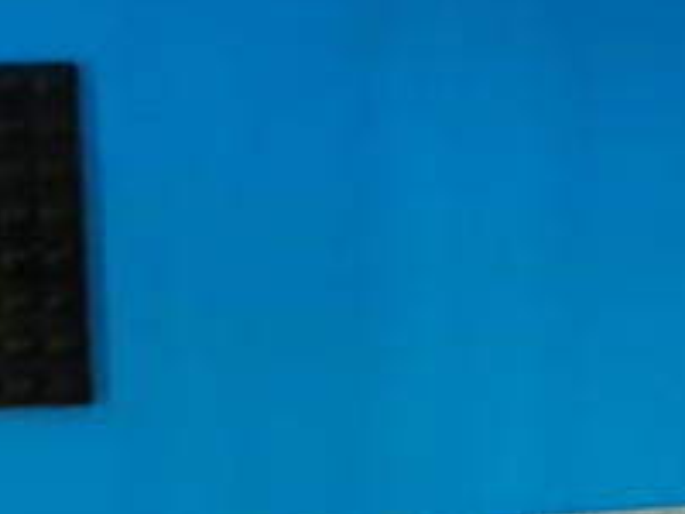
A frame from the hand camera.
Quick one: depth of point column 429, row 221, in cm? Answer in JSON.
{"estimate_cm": 29.6}

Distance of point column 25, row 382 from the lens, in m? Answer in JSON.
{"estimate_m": 0.298}

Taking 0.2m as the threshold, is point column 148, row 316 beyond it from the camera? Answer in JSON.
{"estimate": true}

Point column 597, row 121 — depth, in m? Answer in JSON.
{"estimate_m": 0.293}

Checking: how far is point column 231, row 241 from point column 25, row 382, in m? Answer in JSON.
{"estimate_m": 0.046}

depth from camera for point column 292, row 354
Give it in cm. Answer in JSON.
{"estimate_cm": 29.7}

